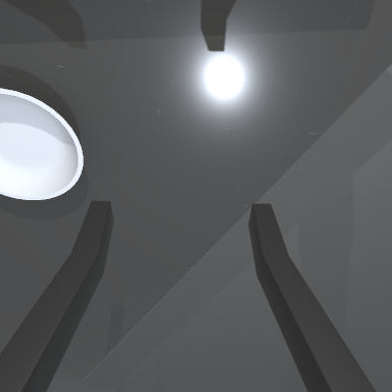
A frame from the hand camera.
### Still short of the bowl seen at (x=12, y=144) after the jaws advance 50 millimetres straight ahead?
Yes.

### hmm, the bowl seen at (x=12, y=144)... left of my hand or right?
Left.

